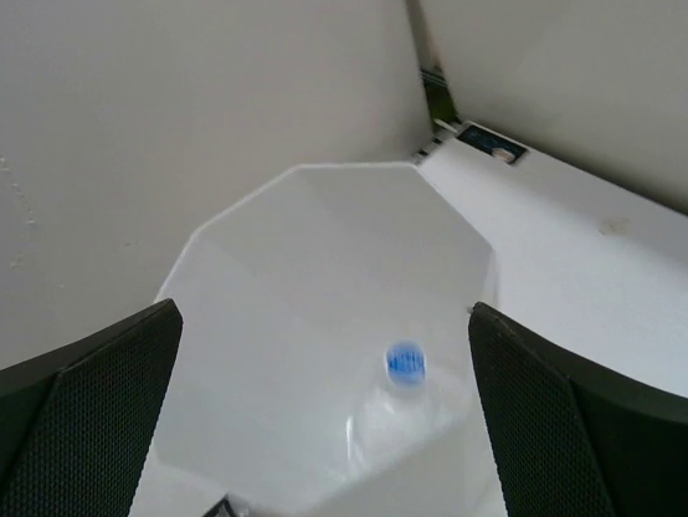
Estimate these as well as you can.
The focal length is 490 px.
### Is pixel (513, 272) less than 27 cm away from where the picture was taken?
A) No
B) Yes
A

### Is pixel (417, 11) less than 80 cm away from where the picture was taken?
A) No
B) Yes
B

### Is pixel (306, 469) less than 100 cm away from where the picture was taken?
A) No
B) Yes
B

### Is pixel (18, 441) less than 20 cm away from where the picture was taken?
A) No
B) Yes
B

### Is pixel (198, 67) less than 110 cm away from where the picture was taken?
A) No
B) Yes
B

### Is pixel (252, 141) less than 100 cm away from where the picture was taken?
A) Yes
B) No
A

